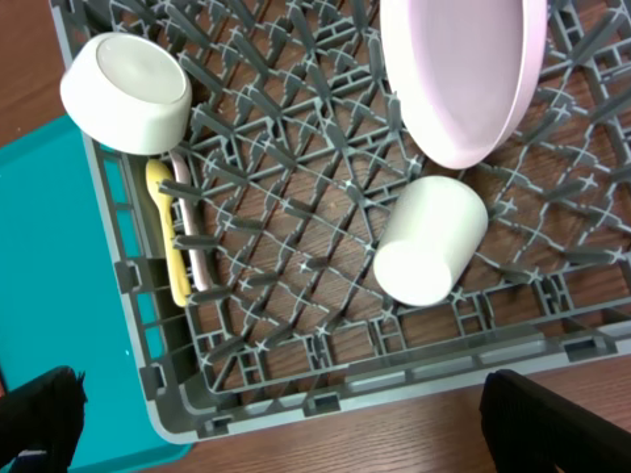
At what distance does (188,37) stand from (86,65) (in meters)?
0.150

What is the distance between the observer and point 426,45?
1.127 ft

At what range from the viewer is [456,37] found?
31.5 cm

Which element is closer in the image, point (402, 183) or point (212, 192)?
point (402, 183)

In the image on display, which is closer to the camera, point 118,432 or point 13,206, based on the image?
point 118,432

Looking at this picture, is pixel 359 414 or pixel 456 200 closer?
pixel 456 200

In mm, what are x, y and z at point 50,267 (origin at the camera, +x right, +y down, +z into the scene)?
(-323, 38, 495)

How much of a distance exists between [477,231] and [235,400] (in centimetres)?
28.2

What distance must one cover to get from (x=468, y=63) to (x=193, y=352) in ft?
1.175

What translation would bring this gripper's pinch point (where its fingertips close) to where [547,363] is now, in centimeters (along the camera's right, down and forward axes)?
(16.4, 5.1, 20.5)

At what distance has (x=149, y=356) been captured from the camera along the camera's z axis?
0.368 m

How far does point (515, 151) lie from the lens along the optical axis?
1.276ft

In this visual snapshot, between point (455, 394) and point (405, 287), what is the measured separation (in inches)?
6.16

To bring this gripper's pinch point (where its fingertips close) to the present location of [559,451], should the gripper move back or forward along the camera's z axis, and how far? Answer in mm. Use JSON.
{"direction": "back", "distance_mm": 21}

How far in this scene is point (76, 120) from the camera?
0.353 meters

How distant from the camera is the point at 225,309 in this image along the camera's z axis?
1.431ft

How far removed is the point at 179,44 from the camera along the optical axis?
1.498 ft

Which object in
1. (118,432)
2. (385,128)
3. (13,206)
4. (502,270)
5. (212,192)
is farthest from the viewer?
(13,206)

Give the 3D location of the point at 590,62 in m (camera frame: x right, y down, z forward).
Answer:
(0.231, -0.147, 0.375)

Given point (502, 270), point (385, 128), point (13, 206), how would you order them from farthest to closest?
point (13, 206) > point (385, 128) > point (502, 270)

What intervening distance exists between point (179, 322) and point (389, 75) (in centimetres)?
30.6

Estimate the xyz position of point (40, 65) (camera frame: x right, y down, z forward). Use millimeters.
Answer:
(-351, -219, 512)

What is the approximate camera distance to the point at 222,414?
14.66 inches

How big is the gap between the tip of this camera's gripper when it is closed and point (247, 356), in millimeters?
355

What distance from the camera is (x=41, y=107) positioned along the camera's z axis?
509 mm

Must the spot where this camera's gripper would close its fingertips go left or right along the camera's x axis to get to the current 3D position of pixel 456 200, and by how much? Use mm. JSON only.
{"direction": "right", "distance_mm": 112}

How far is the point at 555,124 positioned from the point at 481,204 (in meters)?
0.074
